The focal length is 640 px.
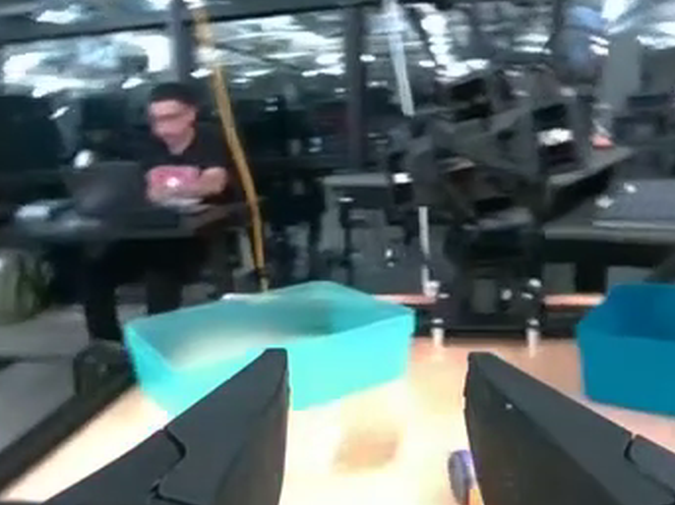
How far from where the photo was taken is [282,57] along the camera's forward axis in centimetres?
341.2

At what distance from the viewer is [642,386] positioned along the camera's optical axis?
1.799 ft

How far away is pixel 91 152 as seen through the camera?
145.38 inches

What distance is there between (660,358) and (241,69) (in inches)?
125.88

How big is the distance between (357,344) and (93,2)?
11.644ft

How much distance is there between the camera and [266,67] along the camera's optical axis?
343.2 centimetres

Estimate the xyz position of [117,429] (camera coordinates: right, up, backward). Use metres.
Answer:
(-0.204, -0.164, -0.577)

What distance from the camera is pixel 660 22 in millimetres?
2751

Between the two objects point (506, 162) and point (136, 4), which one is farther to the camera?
point (136, 4)

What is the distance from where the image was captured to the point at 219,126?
2.82 meters

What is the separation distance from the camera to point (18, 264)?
3.76m

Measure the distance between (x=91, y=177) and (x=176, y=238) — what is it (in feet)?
1.43

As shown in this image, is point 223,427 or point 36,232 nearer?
point 223,427

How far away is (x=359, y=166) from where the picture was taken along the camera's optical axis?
1.23m

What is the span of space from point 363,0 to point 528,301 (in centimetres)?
75.2

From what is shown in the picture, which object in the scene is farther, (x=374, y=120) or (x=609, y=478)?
(x=374, y=120)

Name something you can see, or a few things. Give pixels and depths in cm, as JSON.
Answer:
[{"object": "table", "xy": [122, 226], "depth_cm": 215.7}]

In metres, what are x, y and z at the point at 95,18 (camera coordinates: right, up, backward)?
(-1.362, 1.314, -3.544)
